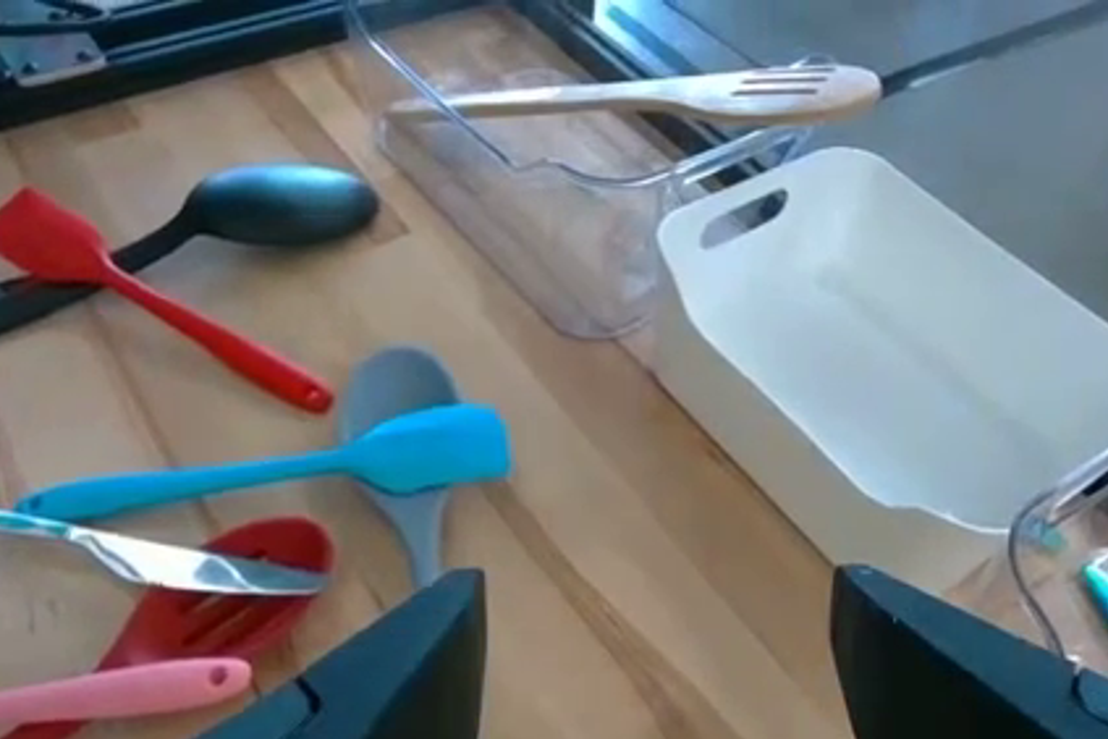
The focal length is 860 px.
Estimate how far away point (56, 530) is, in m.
0.342
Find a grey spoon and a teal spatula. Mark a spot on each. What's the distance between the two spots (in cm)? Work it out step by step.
Grey spoon: at (399, 381), depth ~ 38.6 cm
Teal spatula: at (438, 446), depth ~ 35.6 cm
Offset in the image plane ~ 3.8 cm
Depth offset = 38.6 - 35.6 = 3.0 cm
Distance = sqrt(offset in the image plane**2 + depth offset**2) = sqrt(3.8**2 + 3.0**2) = 4.8 cm
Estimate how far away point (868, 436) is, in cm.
41.0
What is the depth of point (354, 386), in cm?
38.4
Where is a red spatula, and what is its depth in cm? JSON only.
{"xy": [37, 234], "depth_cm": 41.8}
